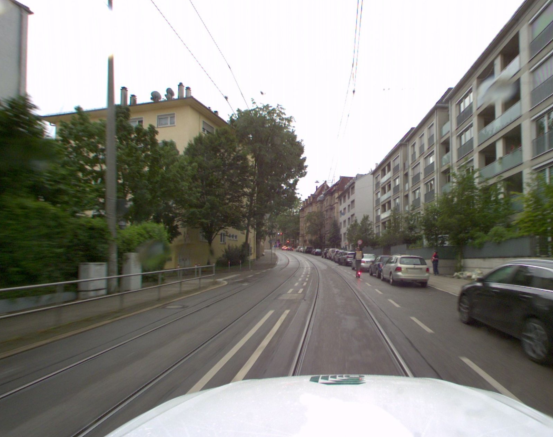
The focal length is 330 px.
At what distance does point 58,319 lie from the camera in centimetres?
817

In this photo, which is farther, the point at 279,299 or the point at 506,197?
the point at 506,197

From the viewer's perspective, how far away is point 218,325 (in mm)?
7207

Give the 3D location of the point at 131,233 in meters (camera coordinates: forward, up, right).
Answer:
(14.57, -0.66, -5.59)

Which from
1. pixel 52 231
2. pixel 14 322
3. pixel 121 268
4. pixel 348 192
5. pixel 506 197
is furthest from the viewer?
pixel 348 192

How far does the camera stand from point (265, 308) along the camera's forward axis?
8879 mm

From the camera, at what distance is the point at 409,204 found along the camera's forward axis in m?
39.2

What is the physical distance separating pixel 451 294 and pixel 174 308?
966 cm

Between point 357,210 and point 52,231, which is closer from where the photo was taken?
point 52,231

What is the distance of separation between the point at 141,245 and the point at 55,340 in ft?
29.1

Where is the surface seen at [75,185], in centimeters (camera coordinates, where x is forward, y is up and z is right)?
(1219, 99, -630)

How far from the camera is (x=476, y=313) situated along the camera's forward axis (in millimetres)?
6005

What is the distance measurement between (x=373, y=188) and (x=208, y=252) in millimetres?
33526

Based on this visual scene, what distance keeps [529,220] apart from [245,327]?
42.5 ft

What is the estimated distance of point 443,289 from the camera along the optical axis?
1313 cm

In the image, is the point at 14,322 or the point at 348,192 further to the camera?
the point at 348,192

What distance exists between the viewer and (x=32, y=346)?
6.09m

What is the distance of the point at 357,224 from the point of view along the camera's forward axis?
56675 millimetres

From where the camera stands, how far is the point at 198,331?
674 centimetres

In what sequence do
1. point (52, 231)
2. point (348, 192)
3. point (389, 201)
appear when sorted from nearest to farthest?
point (52, 231) < point (389, 201) < point (348, 192)

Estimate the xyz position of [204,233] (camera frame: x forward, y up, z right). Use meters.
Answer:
(38.56, -1.74, -7.49)

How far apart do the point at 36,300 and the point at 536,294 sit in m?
11.6

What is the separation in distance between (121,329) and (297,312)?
3769 mm
